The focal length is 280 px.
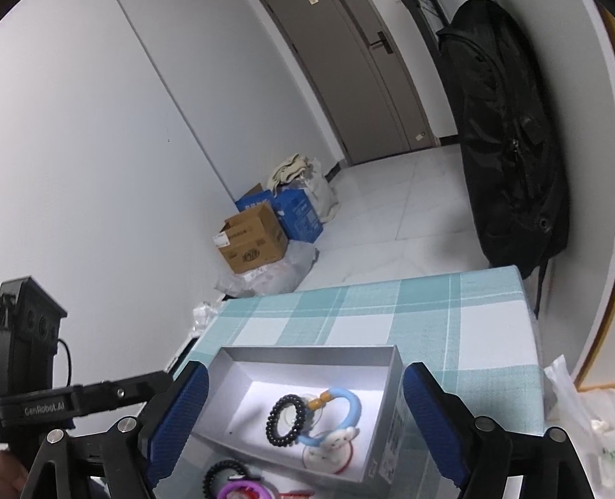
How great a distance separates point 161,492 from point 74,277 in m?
0.894

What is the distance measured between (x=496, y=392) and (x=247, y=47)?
234.1 centimetres

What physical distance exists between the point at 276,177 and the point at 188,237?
0.600 meters

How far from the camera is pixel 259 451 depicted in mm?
204

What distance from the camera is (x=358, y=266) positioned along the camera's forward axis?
116.2 centimetres

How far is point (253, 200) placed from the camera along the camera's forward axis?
4.620 ft

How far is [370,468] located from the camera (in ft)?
0.379

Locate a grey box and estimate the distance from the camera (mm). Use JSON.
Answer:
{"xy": [384, 456], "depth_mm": 134}

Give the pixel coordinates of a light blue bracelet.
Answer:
(352, 407)

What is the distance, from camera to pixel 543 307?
0.492 metres

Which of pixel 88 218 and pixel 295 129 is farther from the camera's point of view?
pixel 295 129

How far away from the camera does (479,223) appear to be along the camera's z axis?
0.429m

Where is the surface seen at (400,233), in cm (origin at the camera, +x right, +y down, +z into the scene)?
(42.1, -7.8, 124.4)

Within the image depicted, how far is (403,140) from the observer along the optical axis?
223.2 cm

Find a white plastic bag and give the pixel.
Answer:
(612,451)

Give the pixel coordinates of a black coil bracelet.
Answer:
(274, 421)

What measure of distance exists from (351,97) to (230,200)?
1.515m

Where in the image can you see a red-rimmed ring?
(348, 462)

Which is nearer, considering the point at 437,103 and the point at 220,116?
the point at 220,116

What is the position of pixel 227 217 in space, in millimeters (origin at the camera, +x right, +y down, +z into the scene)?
(-404, -168, 1405)

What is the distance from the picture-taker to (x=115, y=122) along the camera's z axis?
36.22 inches

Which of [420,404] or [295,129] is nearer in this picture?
[420,404]
